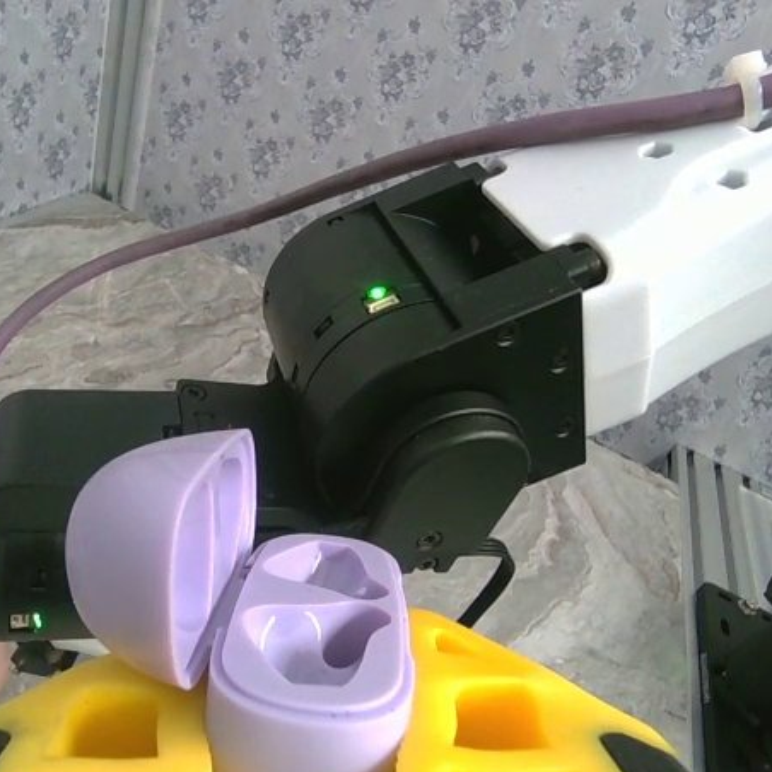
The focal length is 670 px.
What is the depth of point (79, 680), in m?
0.070
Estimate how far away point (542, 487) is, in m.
0.585
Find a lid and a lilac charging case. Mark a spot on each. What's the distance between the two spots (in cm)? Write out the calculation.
Lid: pixel (152, 547), depth ≈ 6.1 cm
Lilac charging case: pixel (299, 733), depth ≈ 5.7 cm
Difference across the image ≈ 2.0 cm
Depth difference = 6.1 − 5.7 = 0.4 cm
Straight-line distance = √(difference across the image² + depth difference²) = √(2.0² + 0.4²) = 2.0 cm
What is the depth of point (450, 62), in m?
0.638
